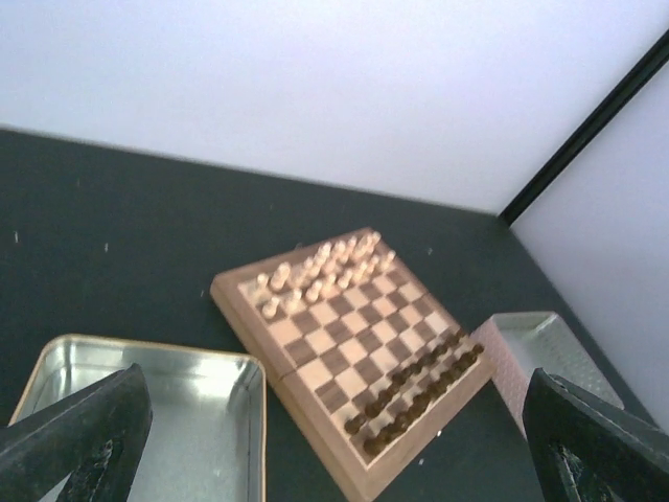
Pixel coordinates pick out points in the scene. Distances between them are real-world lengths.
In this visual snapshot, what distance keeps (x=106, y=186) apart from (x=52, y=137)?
0.115 metres

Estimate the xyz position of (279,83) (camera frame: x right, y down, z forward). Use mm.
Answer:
(-86, -259, 621)

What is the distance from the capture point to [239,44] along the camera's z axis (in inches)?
22.21

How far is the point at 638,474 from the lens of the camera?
6.1cm

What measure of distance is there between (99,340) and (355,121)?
1.746ft

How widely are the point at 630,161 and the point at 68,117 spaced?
984 mm

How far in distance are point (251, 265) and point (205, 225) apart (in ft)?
0.335

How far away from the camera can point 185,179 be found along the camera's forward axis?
60.7 centimetres

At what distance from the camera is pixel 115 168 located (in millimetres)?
564

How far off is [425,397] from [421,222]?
41.2 cm

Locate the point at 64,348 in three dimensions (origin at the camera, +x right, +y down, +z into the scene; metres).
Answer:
(-0.222, 0.078, 0.332)

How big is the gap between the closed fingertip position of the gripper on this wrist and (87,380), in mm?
345

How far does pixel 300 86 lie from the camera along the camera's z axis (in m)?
0.635

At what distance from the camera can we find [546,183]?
93.8 centimetres

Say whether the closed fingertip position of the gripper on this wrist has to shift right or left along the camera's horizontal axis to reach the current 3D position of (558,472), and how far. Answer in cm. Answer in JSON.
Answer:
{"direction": "right", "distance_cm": 4.4}

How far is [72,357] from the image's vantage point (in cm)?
34.1

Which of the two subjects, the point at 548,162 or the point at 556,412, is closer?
the point at 556,412

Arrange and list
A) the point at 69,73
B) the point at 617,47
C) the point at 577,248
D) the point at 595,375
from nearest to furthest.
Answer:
the point at 69,73, the point at 595,375, the point at 617,47, the point at 577,248

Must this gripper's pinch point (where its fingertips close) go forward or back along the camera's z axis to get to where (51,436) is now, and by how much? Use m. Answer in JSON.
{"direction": "back", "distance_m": 0.031}

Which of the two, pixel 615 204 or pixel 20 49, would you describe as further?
pixel 615 204

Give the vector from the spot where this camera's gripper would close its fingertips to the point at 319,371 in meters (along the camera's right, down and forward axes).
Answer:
(-0.019, 0.096, 0.352)

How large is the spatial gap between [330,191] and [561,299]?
518 millimetres

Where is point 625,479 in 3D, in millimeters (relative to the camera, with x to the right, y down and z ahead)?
(45, 35, 63)

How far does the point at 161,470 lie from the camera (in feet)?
1.128

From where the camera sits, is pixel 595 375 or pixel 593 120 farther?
pixel 593 120

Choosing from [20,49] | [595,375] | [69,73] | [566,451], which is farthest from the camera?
[595,375]

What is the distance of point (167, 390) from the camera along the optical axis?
389mm
